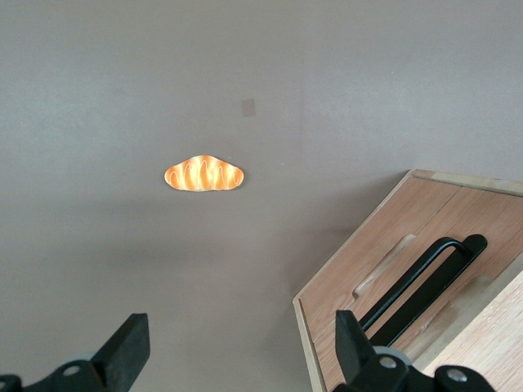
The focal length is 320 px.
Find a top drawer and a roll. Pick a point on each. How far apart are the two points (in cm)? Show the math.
Top drawer: pixel (371, 269), depth ≈ 46.3 cm
Roll: pixel (205, 174), depth ≈ 56.6 cm
Offset across the image ≈ 30.1 cm
Depth offset = 56.6 - 46.3 = 10.3 cm
Straight-line distance = sqrt(offset across the image^2 + depth offset^2) = sqrt(30.1^2 + 10.3^2) = 31.8 cm
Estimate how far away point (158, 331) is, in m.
0.636
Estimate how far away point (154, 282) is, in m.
0.614
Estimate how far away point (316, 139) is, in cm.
56.6
